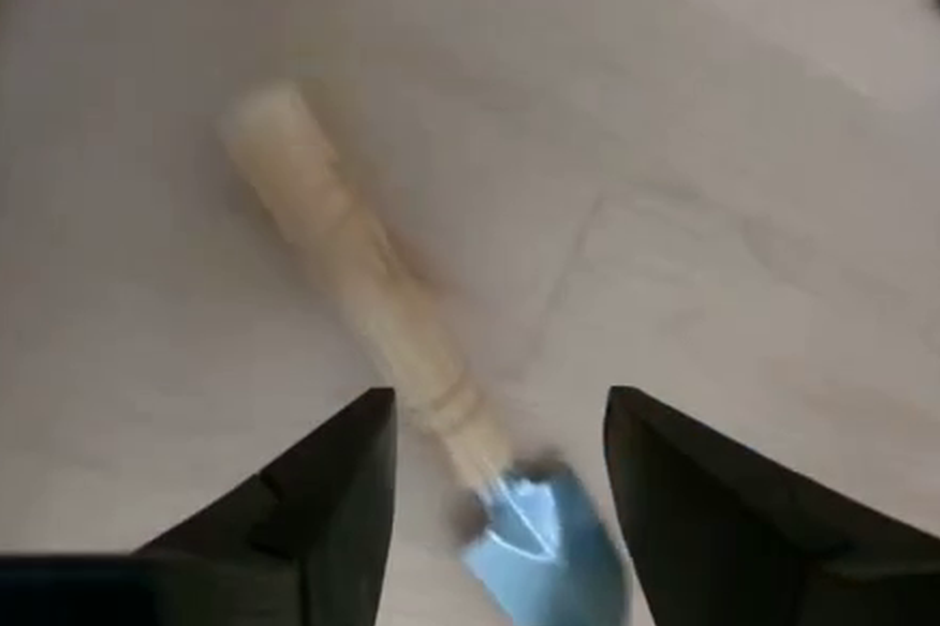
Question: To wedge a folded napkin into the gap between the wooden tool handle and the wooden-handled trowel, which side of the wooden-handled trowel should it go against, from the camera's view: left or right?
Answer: Left

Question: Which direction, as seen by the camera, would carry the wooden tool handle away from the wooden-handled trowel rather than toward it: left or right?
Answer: Left

